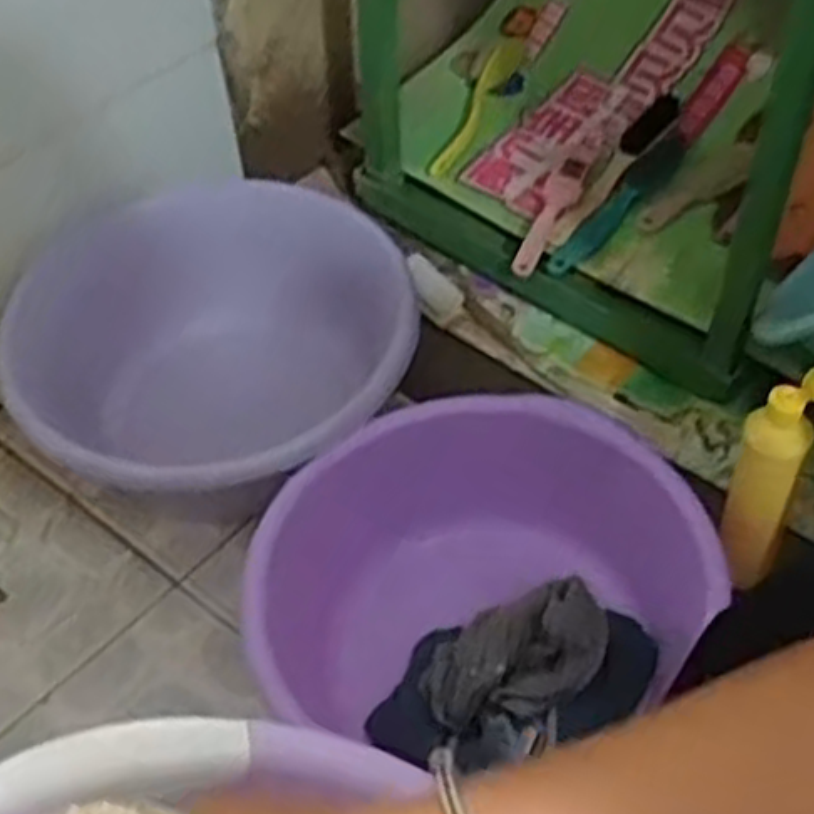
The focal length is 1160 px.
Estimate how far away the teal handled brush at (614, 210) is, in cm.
126.5
